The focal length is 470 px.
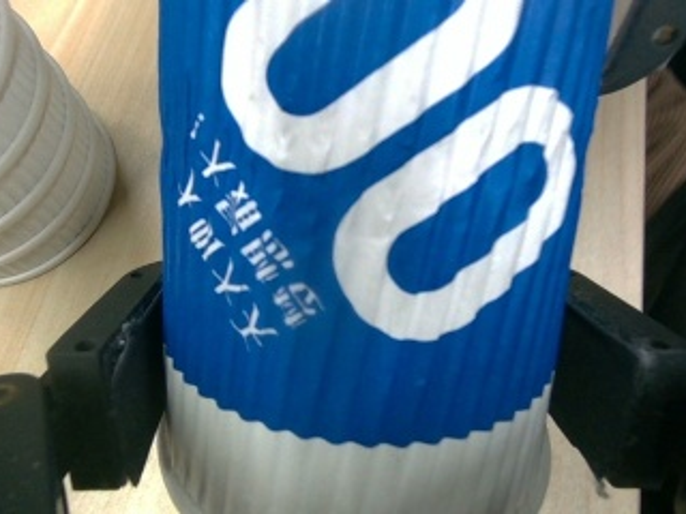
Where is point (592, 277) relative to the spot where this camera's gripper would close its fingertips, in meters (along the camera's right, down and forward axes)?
(0.081, -0.001, 0.043)

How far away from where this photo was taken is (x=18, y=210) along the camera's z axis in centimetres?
12.1

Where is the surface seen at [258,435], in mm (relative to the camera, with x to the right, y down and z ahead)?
(-11, 22, 57)

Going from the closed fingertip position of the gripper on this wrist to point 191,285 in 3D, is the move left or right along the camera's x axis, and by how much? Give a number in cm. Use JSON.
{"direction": "left", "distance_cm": 1.9}

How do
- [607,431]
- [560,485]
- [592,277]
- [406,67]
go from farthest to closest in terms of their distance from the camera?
1. [592,277]
2. [560,485]
3. [607,431]
4. [406,67]

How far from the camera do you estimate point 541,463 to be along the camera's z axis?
7.4cm

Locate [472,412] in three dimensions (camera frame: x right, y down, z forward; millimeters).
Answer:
(16, 19, 58)

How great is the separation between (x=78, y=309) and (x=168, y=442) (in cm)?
9.4

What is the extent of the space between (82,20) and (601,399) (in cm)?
21.9

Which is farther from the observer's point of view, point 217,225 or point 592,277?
point 592,277

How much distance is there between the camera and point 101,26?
0.182 meters

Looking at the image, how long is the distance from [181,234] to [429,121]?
0.034m

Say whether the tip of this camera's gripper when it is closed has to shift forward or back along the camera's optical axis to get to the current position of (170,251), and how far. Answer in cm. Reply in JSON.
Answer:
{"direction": "back", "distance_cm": 5.1}

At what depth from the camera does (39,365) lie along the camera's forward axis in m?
0.139

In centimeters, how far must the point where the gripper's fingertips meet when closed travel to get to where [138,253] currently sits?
8.0

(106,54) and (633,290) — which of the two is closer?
(633,290)

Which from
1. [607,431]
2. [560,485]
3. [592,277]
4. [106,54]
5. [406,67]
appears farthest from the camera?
[106,54]

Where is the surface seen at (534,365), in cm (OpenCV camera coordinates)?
(2.5, 1.4, 6.3)

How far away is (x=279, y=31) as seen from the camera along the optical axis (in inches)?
1.87

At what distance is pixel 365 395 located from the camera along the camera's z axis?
0.054 m

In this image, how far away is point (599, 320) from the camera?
0.231ft

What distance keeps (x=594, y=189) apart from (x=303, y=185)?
151 mm

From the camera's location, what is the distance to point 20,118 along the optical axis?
0.109 m

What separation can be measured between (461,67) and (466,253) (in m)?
0.020

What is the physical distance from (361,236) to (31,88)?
0.110m

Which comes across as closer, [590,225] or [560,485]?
[560,485]

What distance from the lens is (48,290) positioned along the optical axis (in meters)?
0.147
